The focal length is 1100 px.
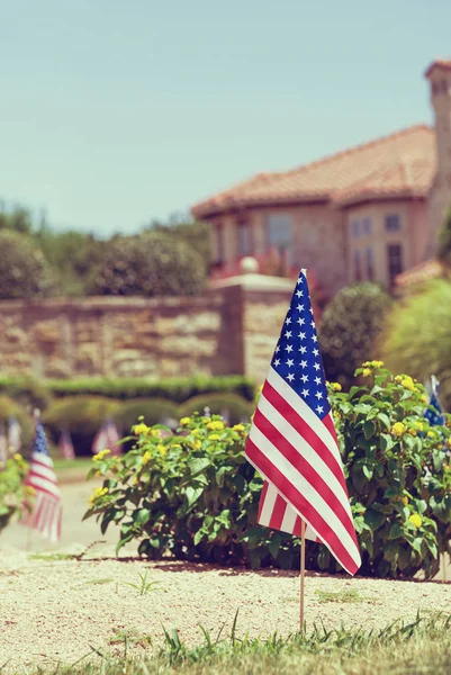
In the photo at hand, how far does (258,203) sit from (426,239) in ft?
17.6

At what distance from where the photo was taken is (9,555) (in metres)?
7.69

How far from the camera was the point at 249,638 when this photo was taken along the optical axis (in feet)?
16.4

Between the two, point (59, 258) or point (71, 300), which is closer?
point (71, 300)

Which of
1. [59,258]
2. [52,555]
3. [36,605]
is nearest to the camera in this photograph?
[36,605]

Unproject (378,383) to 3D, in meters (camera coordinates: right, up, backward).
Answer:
(0.96, -0.29, -6.91)

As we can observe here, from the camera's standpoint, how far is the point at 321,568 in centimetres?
650

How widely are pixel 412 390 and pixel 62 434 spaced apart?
573 inches

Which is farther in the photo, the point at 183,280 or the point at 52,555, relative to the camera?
the point at 183,280

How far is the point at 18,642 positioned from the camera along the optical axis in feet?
16.7

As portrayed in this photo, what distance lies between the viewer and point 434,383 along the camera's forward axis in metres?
8.62

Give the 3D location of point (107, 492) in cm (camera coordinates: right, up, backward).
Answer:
(-77, -100, -712)

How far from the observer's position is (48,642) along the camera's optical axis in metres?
5.06

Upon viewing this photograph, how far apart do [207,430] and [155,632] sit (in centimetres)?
241

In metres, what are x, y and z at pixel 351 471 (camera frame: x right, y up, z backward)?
(0.76, -0.81, -6.59)

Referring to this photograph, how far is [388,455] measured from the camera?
6633mm

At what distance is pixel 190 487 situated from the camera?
673 cm

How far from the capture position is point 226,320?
76.5 ft

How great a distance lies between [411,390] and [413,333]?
9.99 meters

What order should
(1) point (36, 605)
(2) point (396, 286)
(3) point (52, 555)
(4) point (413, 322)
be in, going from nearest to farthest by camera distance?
(1) point (36, 605)
(3) point (52, 555)
(4) point (413, 322)
(2) point (396, 286)

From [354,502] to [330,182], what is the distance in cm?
2730

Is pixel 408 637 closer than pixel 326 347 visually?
Yes

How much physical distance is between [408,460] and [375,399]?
43 centimetres
